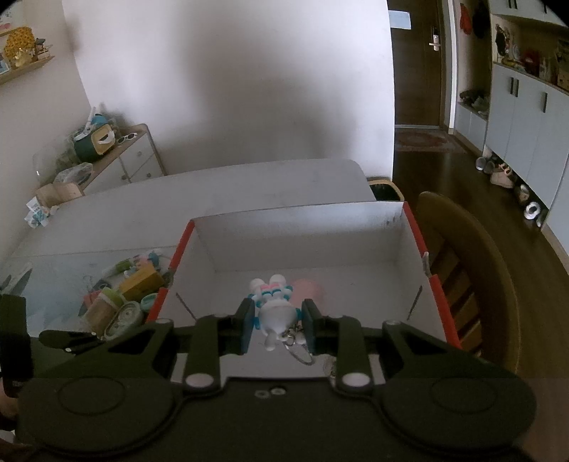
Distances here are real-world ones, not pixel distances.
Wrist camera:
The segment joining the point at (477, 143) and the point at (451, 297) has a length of 92 inches.
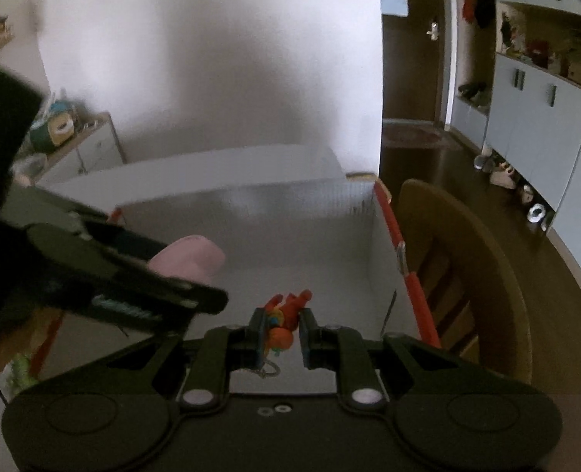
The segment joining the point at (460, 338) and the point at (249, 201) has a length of 13 inches.
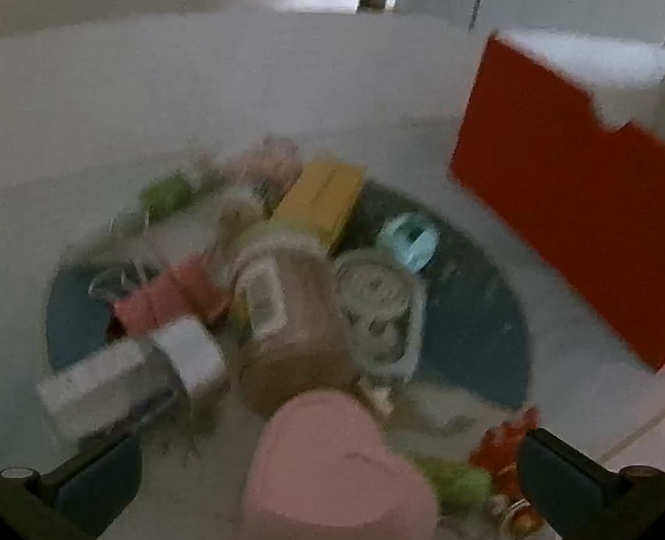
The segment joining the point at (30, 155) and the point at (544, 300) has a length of 13 inches.
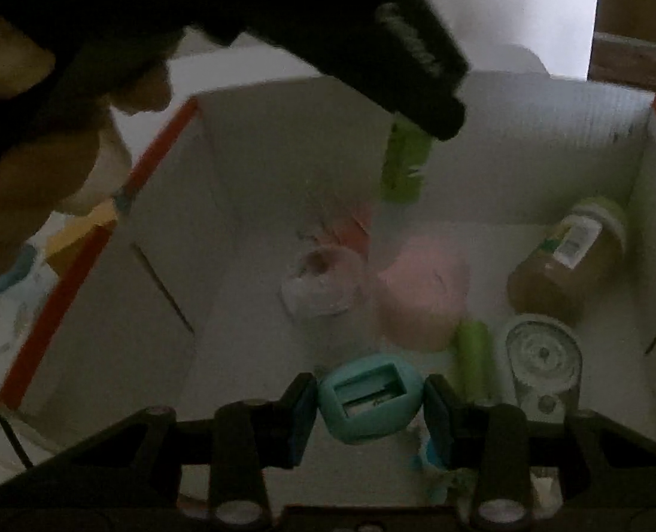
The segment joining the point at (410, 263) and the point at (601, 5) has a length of 109 inches.
